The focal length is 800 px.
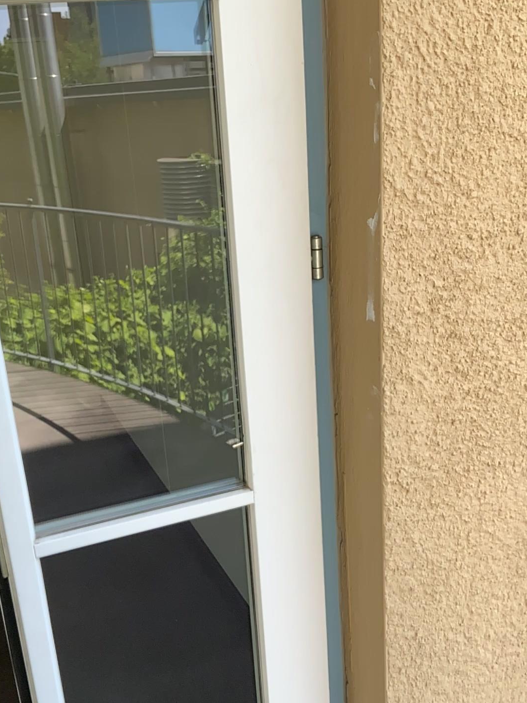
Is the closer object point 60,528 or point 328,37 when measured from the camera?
point 328,37

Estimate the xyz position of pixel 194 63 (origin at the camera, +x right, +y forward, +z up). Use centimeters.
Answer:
(-18, 206, 74)

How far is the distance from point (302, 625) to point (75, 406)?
122 inches

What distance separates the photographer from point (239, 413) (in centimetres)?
130

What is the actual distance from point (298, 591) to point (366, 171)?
761mm

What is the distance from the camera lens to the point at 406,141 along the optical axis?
111cm

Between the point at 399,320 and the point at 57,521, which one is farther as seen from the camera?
the point at 57,521

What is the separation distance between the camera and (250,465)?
1.33 meters

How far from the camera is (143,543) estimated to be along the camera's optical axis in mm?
2926

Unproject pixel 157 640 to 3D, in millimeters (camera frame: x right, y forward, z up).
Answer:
(-322, 2387, -879)

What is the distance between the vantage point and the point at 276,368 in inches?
51.0

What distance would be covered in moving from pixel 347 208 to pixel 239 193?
6.4 inches

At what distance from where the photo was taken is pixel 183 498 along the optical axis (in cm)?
130

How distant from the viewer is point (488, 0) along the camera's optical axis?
1106 mm

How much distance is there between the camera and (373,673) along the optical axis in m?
1.43

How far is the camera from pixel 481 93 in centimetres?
114

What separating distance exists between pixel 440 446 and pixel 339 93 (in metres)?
0.57

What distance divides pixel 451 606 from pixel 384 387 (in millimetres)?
470

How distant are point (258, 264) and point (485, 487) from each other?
55cm

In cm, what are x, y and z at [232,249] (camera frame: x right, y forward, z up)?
(-5, 122, 16)
